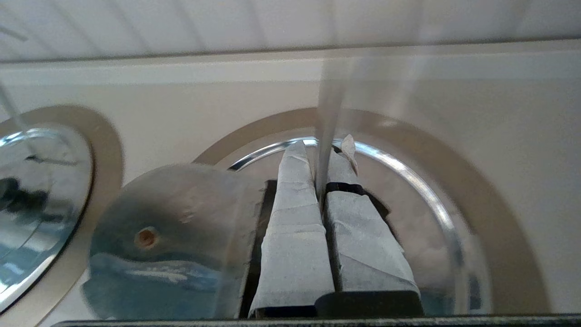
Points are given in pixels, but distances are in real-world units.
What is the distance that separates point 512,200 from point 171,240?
267 mm

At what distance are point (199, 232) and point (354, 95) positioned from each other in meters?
0.199

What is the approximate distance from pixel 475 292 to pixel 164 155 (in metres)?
0.312

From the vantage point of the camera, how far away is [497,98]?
10.56 inches

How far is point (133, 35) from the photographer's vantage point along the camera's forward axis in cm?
35.5

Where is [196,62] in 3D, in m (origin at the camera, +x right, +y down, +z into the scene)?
(-0.113, -0.120, 0.344)

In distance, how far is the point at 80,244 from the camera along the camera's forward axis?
29.7cm

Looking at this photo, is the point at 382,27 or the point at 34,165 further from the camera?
the point at 34,165

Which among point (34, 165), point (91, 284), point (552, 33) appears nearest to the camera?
point (91, 284)

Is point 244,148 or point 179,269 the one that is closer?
point 179,269

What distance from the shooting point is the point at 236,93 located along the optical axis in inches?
13.45

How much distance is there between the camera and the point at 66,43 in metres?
0.392

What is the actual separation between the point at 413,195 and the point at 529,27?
18.2 centimetres

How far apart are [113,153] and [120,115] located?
56 mm

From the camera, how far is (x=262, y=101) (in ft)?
1.072

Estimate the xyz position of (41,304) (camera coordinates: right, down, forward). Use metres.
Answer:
(-0.239, 0.133, 0.276)

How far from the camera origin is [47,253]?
298mm

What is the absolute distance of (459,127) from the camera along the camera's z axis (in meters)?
0.263

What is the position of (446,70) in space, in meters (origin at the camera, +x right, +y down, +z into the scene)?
(0.150, -0.091, 0.281)

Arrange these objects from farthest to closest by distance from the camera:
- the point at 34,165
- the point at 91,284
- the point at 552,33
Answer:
the point at 34,165, the point at 552,33, the point at 91,284

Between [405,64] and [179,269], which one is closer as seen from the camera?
[179,269]

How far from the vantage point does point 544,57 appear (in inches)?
9.98

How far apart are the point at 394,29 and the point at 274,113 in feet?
0.470
